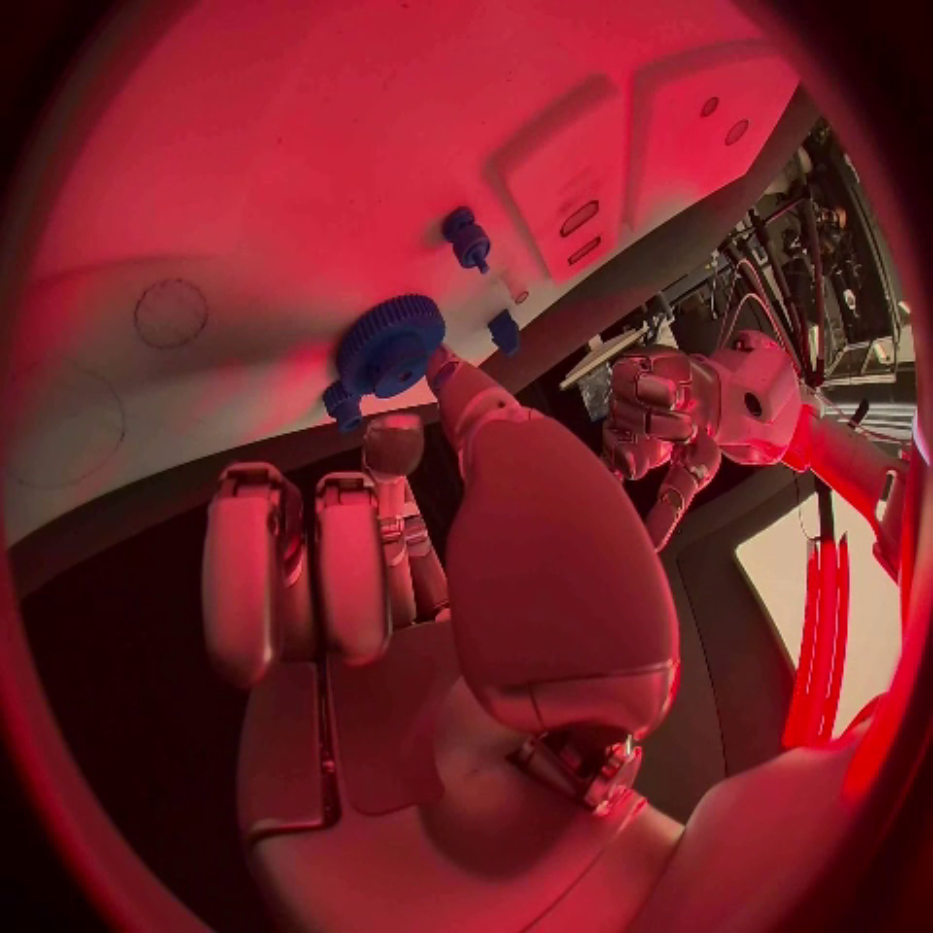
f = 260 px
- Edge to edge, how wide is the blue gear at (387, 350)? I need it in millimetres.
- Around 55 millimetres.
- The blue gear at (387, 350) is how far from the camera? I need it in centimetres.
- Around 11.7 centimetres.
